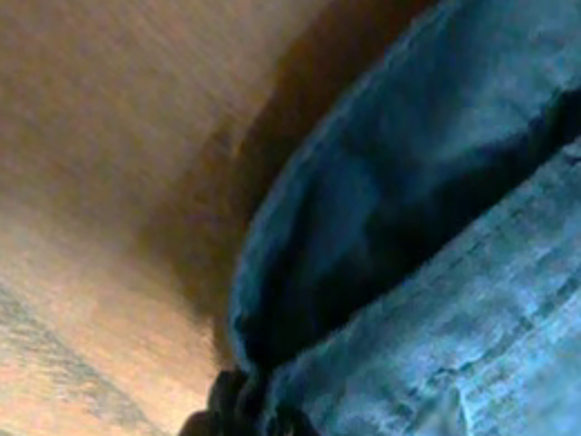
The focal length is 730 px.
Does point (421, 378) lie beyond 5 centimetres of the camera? yes
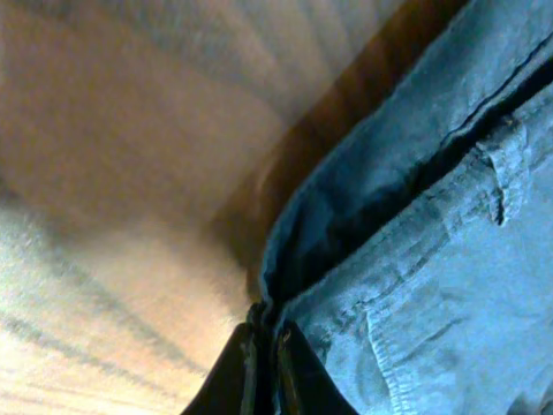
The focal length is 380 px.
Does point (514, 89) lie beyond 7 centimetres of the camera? yes
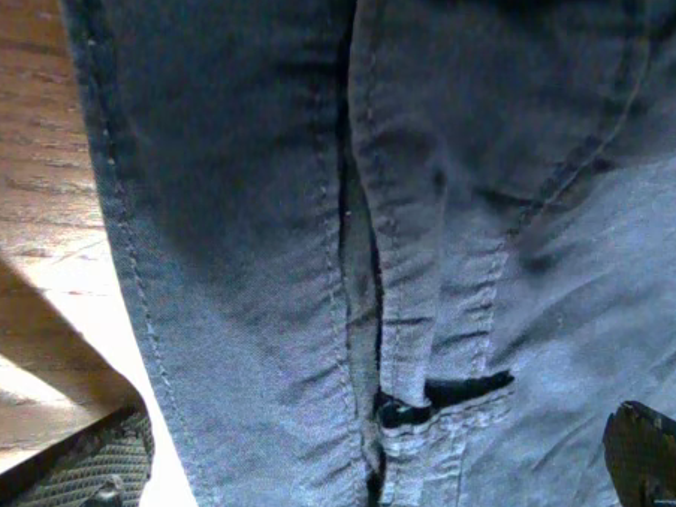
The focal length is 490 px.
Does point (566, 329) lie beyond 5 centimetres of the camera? yes
